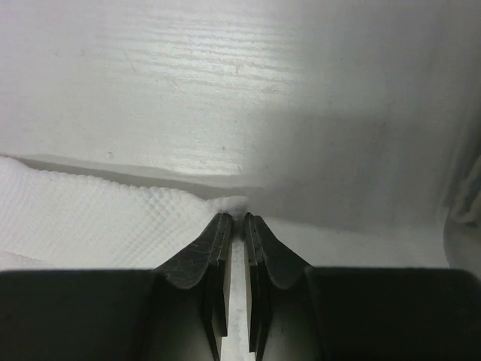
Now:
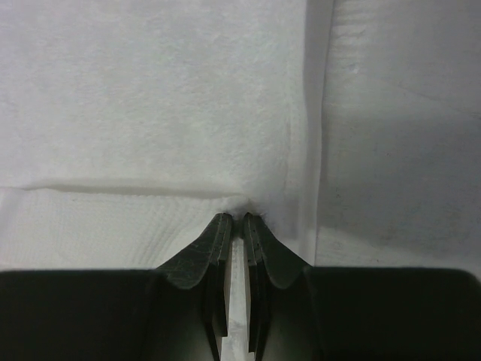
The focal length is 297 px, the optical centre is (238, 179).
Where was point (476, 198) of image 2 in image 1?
out of view
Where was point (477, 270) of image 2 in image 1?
out of view
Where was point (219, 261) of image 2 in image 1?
on the gripper
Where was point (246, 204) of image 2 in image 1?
moved
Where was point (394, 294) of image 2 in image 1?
on the gripper
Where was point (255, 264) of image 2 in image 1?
on the gripper
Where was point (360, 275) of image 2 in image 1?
on the gripper
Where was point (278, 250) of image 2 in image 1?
on the gripper
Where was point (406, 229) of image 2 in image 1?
out of view
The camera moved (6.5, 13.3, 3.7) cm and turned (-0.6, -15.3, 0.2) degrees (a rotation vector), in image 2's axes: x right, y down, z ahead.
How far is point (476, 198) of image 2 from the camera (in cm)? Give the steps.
Same point in image 1: out of view, so can't triangulate
Depth by eye ≈ 11.9 cm
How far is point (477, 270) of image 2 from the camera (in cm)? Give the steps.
Same point in image 1: out of view, so can't triangulate
Depth by eye ≈ 12.9 cm
